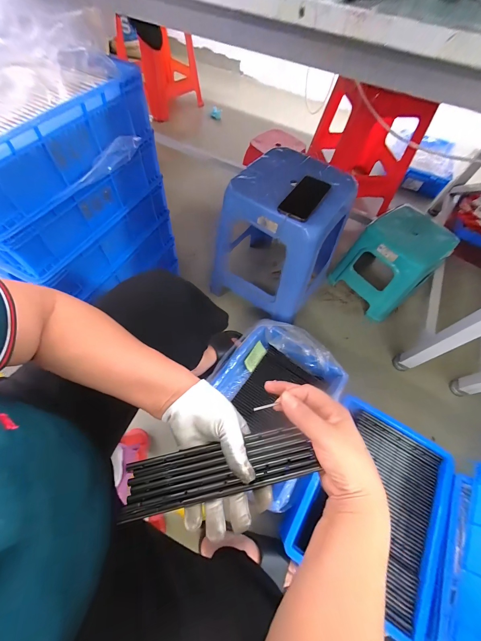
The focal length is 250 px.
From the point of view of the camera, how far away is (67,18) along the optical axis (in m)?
0.412

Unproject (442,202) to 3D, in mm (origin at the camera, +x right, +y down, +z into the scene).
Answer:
(956, -560, 1187)

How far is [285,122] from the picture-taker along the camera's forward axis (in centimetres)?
162.6

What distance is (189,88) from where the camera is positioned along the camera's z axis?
1457 millimetres

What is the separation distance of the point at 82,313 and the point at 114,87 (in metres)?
0.439

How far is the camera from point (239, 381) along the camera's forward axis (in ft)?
2.661

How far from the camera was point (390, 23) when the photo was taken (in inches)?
9.82

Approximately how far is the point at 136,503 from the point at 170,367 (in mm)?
147

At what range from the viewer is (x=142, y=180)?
589 mm

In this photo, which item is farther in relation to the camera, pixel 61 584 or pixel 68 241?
pixel 68 241

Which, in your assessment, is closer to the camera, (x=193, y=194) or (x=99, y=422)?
(x=99, y=422)

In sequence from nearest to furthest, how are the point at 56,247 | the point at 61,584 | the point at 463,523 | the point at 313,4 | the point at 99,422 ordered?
the point at 61,584
the point at 313,4
the point at 99,422
the point at 56,247
the point at 463,523

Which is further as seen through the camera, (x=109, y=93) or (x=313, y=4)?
(x=109, y=93)

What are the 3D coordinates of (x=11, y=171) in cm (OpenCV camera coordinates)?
(-34.2, -22.3, 37.6)

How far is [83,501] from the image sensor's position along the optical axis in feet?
0.884

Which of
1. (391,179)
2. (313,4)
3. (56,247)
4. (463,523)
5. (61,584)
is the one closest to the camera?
(61,584)

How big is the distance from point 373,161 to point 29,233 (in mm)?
1506

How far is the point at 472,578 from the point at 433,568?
0.067 metres

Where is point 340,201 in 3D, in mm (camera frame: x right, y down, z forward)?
(248, -295, 622)

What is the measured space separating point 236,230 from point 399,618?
1073 millimetres

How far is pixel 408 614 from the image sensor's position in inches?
20.64

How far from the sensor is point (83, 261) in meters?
0.546

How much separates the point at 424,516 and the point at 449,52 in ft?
2.870
